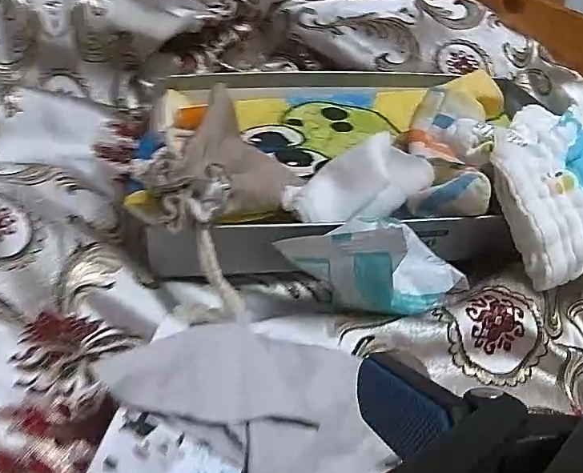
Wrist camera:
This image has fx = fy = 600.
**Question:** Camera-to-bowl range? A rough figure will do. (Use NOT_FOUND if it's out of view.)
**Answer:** NOT_FOUND

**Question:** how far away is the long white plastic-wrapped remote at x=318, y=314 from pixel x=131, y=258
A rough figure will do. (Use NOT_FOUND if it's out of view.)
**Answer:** NOT_FOUND

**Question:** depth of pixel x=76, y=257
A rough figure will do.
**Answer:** Estimated at 0.33 metres.

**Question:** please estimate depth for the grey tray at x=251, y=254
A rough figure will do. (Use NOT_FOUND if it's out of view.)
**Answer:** 0.34 metres from the camera.

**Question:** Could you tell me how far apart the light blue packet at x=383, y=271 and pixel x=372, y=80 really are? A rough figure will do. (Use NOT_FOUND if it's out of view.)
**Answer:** The distance is about 0.34 metres.

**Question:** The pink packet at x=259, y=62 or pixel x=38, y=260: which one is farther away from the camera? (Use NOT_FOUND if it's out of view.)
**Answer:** NOT_FOUND

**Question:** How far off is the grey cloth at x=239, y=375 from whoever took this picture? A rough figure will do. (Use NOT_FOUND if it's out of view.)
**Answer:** Approximately 0.24 metres.

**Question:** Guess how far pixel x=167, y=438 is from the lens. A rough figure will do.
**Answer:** About 0.21 metres.

